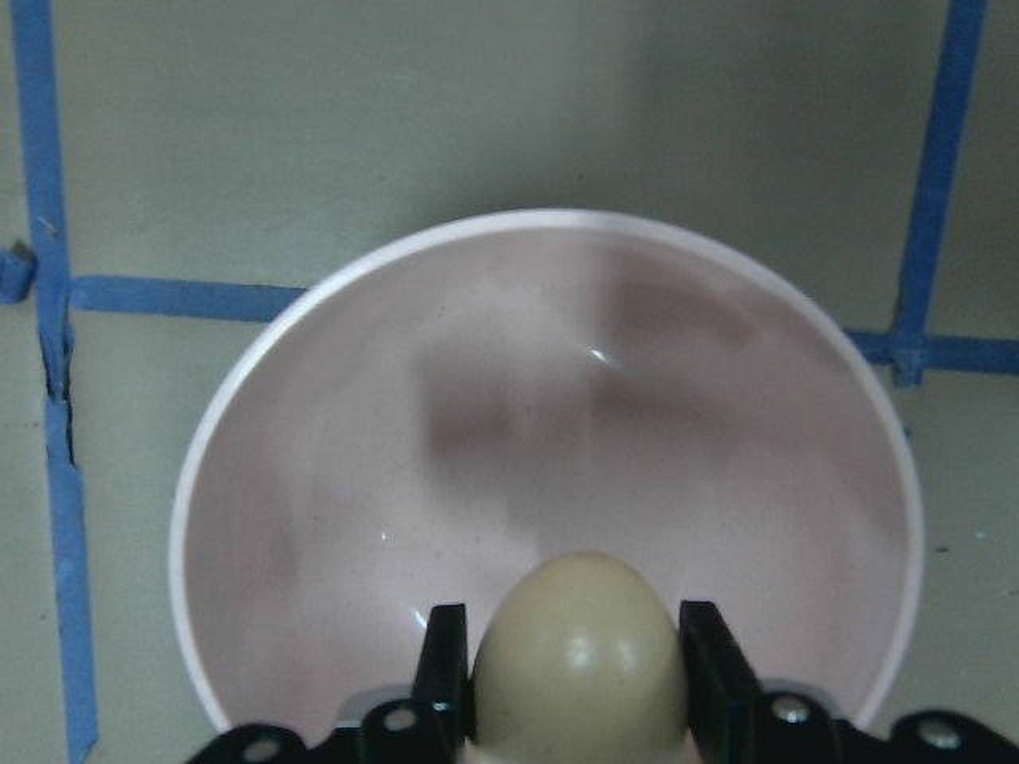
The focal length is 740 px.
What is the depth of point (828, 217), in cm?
20.8
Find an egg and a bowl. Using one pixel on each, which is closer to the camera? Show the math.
Egg: at (578, 667), depth ≈ 13.4 cm
Bowl: at (511, 390), depth ≈ 21.2 cm
Depths: 13.4 < 21.2
Closer to the camera: egg
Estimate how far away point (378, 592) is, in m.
0.21
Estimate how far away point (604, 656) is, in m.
0.14
